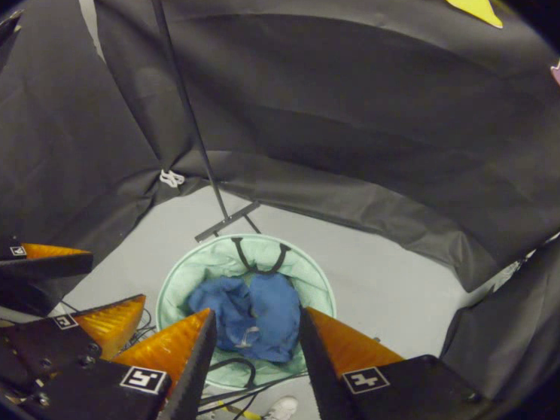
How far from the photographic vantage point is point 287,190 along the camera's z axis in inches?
38.30

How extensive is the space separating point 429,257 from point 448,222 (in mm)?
243

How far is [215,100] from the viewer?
0.609 metres

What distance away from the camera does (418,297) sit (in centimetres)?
88.4

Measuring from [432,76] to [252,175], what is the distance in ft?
2.430

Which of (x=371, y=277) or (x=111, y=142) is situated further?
(x=371, y=277)

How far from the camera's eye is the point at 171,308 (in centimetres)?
59.3

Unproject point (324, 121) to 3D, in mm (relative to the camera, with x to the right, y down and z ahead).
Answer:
(127, -280, 624)

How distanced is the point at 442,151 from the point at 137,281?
128.7cm

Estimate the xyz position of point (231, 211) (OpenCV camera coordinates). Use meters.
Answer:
(-0.242, 0.006, 1.180)

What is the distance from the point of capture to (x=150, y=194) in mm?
1054

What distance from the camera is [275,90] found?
0.559 metres

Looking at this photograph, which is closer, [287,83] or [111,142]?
[287,83]

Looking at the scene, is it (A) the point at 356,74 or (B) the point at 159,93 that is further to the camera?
(B) the point at 159,93

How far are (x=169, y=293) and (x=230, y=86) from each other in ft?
2.265

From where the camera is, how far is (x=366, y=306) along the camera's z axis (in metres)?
0.884

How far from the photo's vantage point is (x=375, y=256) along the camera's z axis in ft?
3.382

